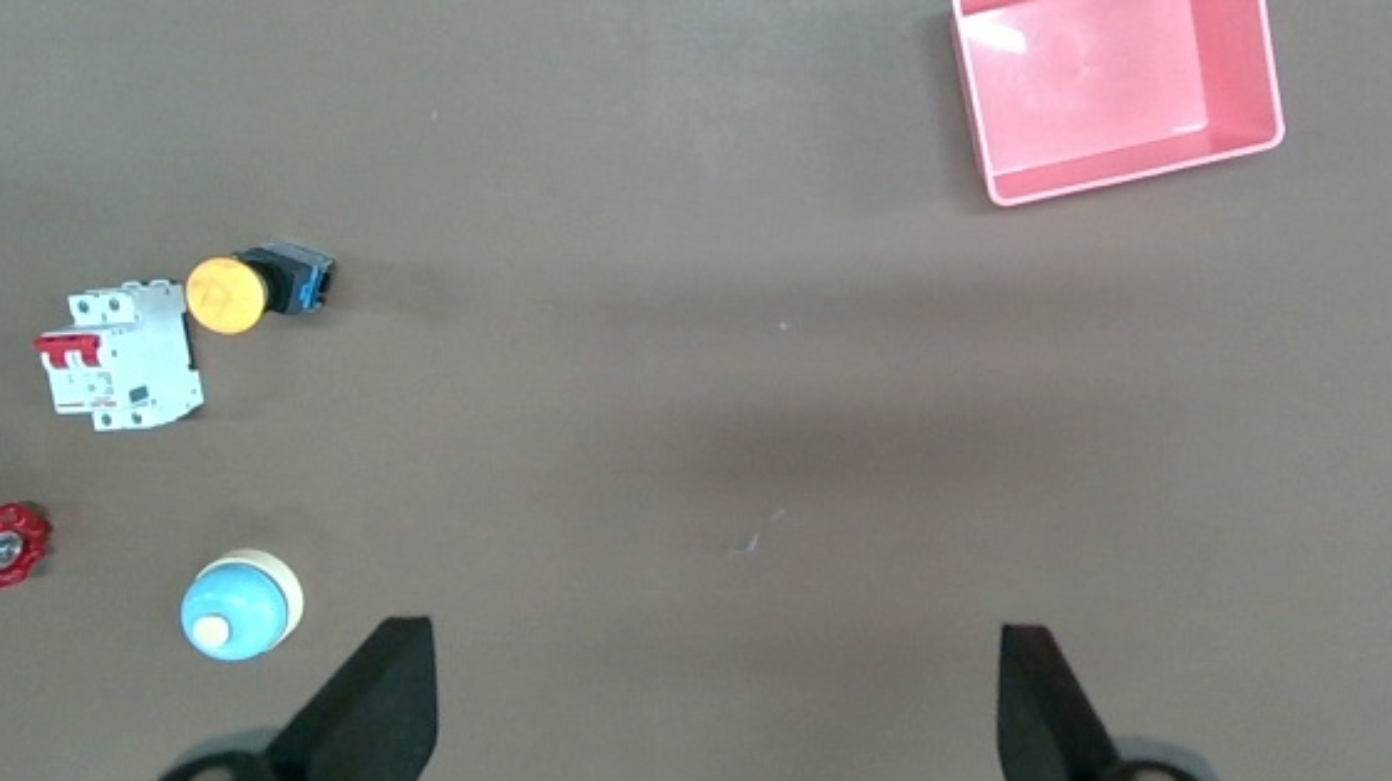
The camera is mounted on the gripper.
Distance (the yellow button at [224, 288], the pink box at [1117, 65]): 47.9 cm
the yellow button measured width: 3.9 cm
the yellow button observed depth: 47.8 cm
